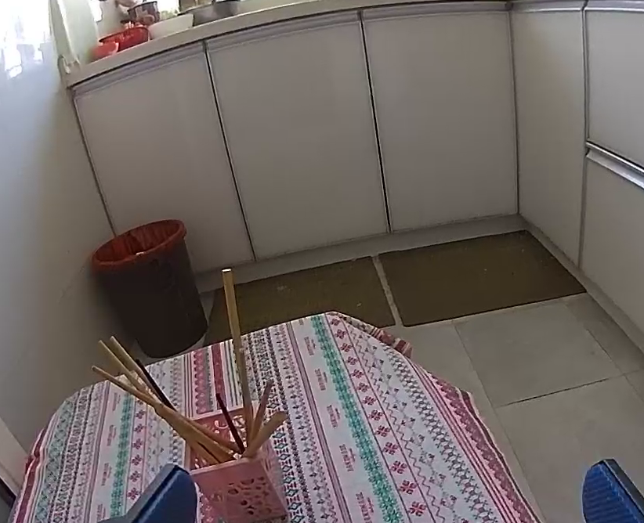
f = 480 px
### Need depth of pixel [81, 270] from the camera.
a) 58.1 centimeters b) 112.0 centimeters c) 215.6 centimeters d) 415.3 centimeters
b) 112.0 centimeters

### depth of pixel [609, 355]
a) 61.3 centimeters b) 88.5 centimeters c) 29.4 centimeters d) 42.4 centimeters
b) 88.5 centimeters

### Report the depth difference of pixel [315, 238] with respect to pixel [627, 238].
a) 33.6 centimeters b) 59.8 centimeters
b) 59.8 centimeters

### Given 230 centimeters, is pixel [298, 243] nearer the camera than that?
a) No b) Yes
b) Yes

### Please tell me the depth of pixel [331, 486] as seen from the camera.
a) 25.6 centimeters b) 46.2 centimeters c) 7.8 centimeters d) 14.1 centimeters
b) 46.2 centimeters

